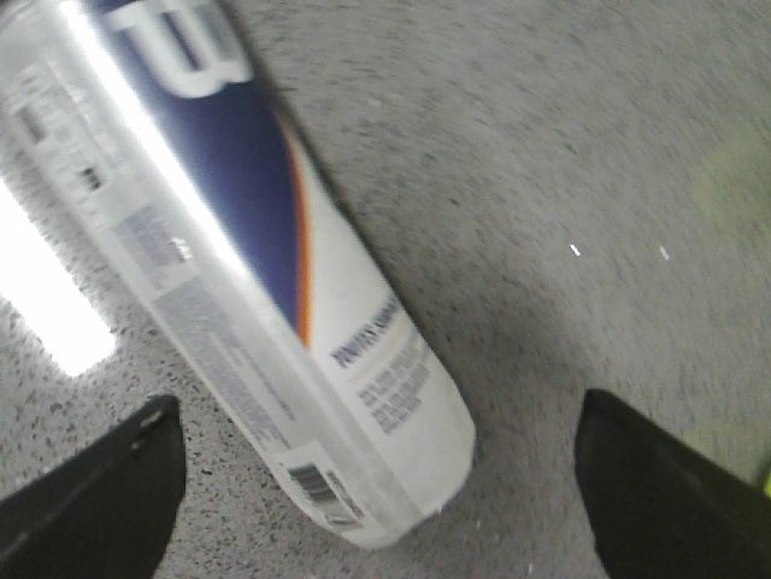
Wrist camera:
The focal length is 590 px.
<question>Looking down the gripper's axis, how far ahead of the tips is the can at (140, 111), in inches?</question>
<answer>That'd be 3.0 inches.</answer>
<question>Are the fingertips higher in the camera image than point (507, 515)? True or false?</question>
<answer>True.</answer>
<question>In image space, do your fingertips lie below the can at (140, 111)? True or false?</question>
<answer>True.</answer>
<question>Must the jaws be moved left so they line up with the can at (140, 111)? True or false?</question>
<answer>true</answer>
